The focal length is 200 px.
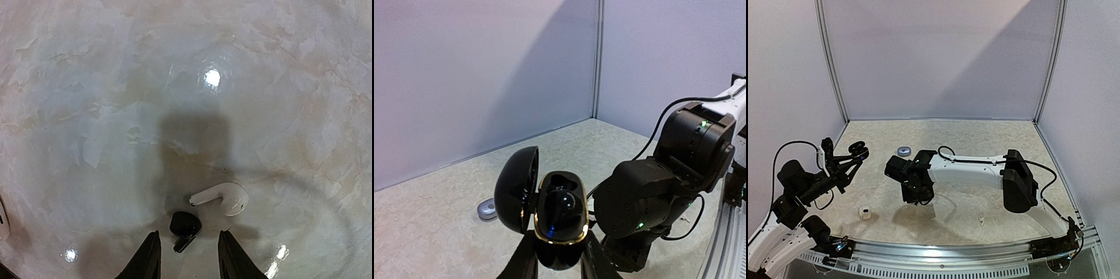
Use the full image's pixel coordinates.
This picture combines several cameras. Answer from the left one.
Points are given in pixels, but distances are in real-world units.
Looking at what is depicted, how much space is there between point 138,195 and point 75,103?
69 millimetres

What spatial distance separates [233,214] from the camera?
0.357 feet

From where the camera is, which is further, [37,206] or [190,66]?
[37,206]

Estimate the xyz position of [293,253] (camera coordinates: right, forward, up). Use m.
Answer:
(0.076, 0.110, -0.081)

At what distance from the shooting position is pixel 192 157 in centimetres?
10.7

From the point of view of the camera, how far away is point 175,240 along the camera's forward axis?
11.5 centimetres

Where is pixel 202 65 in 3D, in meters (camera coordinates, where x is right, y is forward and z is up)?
(0.008, 0.100, 0.038)

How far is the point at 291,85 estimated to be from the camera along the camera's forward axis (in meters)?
0.096

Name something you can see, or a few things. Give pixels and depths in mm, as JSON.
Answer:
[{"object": "loose black earbud", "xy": [186, 225], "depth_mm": 106}, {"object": "white earbud", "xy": [226, 197], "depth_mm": 107}]

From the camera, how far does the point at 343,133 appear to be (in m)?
0.097

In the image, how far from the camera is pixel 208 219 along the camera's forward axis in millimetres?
111

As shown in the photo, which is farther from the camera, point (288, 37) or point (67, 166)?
point (67, 166)

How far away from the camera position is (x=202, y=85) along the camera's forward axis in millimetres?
101

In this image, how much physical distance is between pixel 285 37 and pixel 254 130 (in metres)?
0.057

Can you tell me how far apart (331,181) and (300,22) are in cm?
9.9

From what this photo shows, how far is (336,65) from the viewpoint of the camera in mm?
92

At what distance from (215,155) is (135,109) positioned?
0.050m
